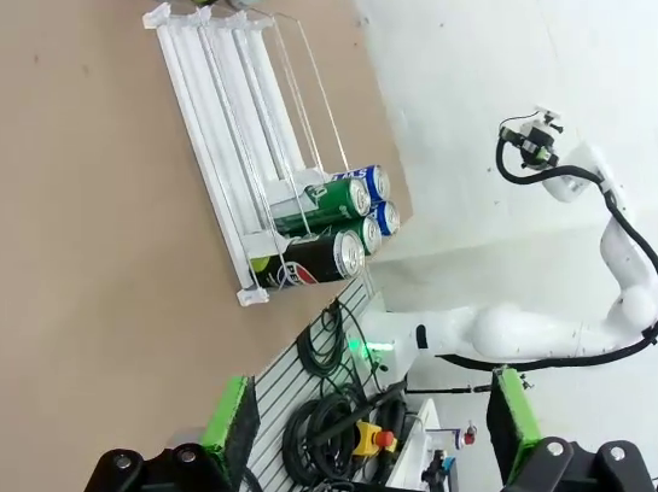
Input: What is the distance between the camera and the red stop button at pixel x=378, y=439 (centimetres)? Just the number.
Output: 94.6
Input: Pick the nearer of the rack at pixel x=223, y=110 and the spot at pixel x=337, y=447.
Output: rack at pixel x=223, y=110
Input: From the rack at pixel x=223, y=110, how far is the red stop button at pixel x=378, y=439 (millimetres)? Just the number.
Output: 789
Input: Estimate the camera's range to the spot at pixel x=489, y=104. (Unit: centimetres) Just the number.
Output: 173.5
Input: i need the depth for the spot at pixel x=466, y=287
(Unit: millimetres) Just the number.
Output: 2034
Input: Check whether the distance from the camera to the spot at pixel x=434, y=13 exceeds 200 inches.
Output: nope
